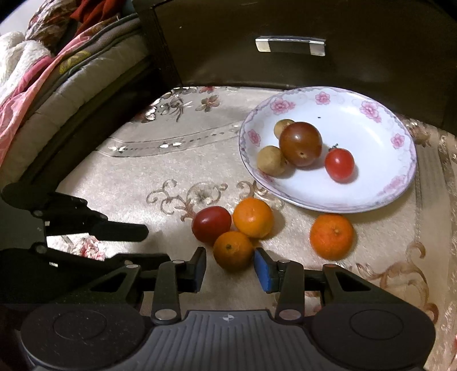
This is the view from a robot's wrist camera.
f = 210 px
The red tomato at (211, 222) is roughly 0.035 metres across.
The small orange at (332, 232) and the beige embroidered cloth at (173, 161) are 0.202 metres apart.
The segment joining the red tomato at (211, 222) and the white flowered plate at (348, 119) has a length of 0.199 metres.
